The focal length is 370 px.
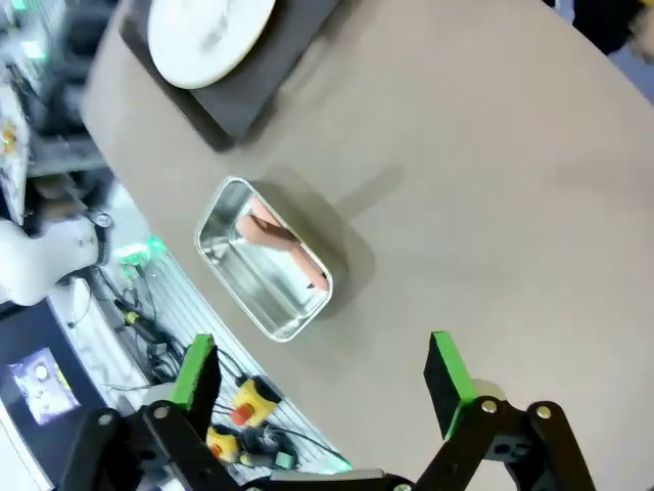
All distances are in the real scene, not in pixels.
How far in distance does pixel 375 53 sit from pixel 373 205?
0.17m

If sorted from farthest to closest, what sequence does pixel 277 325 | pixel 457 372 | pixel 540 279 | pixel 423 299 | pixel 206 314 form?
1. pixel 206 314
2. pixel 277 325
3. pixel 423 299
4. pixel 540 279
5. pixel 457 372

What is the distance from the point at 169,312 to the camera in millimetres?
865

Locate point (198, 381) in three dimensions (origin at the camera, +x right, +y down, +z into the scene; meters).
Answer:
(-0.041, 0.041, 0.107)

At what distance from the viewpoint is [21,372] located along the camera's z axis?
0.76 meters

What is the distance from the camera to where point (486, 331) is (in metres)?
0.36

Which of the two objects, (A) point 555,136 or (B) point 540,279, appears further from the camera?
(B) point 540,279

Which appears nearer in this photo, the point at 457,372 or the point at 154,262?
the point at 457,372

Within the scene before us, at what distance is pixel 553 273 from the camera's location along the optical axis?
0.32 metres

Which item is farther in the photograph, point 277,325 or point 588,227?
point 277,325

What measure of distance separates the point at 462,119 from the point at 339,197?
0.524 ft

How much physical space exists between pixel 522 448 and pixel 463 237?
29.4 cm

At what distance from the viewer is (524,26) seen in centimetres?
27.8

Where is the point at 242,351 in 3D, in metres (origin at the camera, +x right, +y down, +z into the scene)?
(-0.185, 0.214, 0.767)

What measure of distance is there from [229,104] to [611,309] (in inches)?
20.22

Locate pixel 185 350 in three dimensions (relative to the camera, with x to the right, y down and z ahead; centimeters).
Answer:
(-35.3, 24.3, 85.0)

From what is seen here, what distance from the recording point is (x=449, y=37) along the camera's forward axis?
0.32 metres

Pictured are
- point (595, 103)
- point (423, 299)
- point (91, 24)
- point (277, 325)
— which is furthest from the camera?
point (91, 24)

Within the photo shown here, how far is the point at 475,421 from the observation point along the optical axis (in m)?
0.09

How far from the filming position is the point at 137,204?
0.60 metres

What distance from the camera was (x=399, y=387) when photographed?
42.9 cm

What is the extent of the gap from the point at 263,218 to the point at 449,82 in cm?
24.5

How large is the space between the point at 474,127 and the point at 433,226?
109 mm
